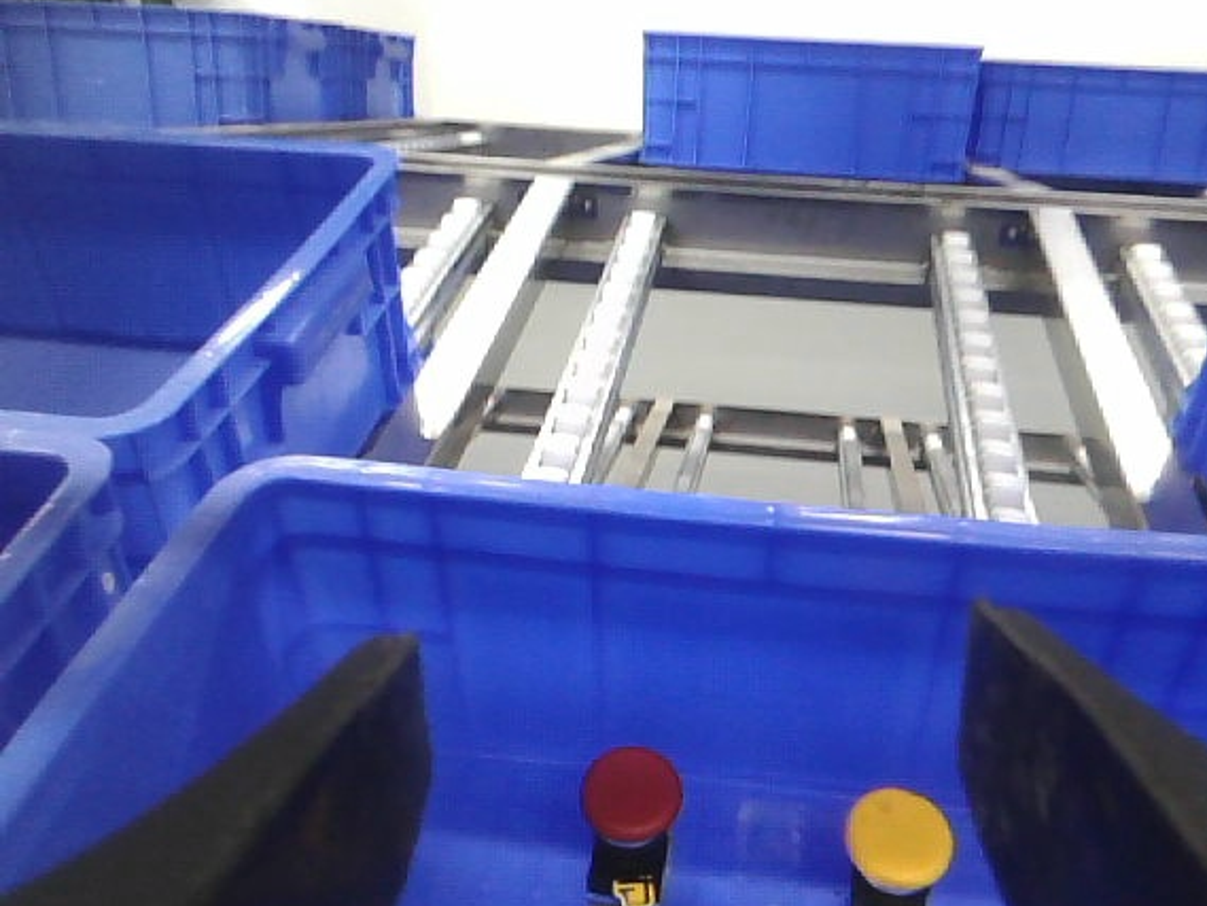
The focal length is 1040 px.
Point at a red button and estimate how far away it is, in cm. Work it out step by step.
Pixel: (633, 788)
Edges: (582, 794), (681, 794)
Apparent span = 681 − 582 = 99 px
True span ≈ 3.7 cm
Distance from the camera = focal length × true span ÷ apparent span = 1040 × 3.7 ÷ 99 = 38.9 cm
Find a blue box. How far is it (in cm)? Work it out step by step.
Pixel: (1048, 119)
Edges: (1117, 178), (1123, 68)
Apparent span = √((1123 − 1117)² + (178 − 68)²) = 110 px
True span ≈ 15.4 cm
Distance from the camera = focal length × true span ÷ apparent span = 1040 × 15.4 ÷ 110 = 145.6 cm
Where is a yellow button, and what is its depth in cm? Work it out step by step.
Pixel: (898, 834)
Edges: (847, 840), (953, 840)
Apparent span = 953 − 847 = 106 px
True span ≈ 3.7 cm
Distance from the camera = focal length × true span ÷ apparent span = 1040 × 3.7 ÷ 106 = 36.3 cm
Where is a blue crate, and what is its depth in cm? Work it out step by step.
Pixel: (732, 102)
Edges: (645, 101), (971, 115)
Apparent span = √((971 − 645)² + (115 − 101)²) = 326 px
True span ≈ 39.9 cm
Distance from the camera = focal length × true span ÷ apparent span = 1040 × 39.9 ÷ 326 = 127.3 cm
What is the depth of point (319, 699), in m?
0.097
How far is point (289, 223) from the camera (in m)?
0.693
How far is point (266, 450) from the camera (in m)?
0.526
